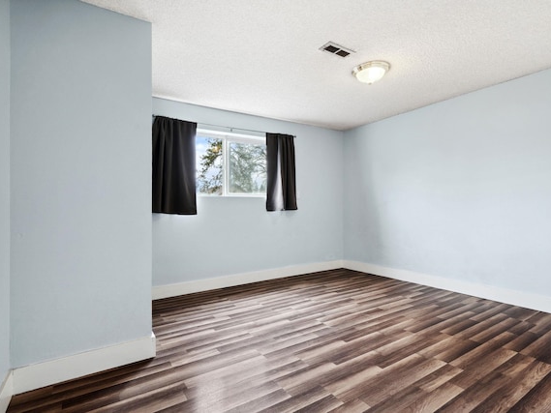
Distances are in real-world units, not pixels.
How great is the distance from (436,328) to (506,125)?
2.50 meters

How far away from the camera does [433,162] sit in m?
4.05

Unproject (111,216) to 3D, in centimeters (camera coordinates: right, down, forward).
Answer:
(-116, 7, 201)

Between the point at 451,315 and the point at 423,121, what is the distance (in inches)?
106

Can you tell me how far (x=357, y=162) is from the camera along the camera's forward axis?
515cm

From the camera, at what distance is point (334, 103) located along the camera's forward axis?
3.94 meters

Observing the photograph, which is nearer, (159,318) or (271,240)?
(159,318)

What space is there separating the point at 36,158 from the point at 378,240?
4478 millimetres

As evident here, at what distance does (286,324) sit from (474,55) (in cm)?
312

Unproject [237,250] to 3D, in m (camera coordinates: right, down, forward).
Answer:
(-0.56, 0.64, 4.20)

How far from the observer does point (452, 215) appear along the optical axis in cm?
382

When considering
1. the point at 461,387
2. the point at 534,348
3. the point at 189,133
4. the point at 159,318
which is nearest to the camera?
the point at 461,387

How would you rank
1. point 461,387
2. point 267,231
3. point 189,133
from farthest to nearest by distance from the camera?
point 267,231, point 189,133, point 461,387

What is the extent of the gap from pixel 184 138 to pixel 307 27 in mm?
2117

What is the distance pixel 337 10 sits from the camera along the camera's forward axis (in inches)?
81.2

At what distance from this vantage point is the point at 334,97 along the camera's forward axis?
369 cm

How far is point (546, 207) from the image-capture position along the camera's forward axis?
9.92 feet

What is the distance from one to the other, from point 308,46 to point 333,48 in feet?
0.76

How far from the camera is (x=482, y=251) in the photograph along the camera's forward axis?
11.5ft

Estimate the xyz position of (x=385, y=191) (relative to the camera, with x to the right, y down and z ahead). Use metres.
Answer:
(1.81, -0.25, 4.68)

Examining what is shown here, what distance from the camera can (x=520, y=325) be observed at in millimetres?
2696

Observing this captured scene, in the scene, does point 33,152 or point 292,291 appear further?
point 292,291

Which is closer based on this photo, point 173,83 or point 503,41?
point 503,41
